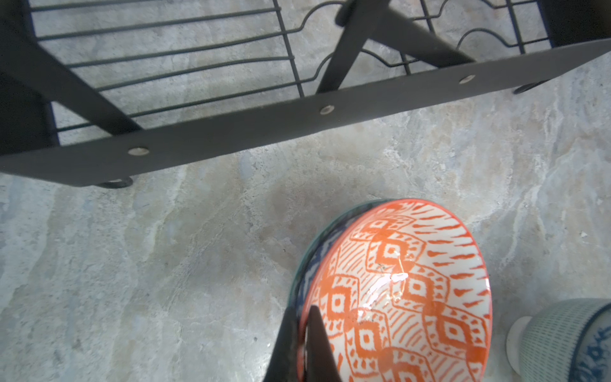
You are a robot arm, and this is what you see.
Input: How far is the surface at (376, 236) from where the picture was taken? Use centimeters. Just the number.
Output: 14.1
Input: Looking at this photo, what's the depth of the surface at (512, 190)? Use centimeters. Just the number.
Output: 20.4
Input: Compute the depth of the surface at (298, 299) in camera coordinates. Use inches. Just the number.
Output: 3.6
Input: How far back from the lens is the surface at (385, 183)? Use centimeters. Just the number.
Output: 18.1
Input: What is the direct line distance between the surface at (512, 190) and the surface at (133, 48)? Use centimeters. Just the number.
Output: 33.9
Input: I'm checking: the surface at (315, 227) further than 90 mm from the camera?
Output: Yes.
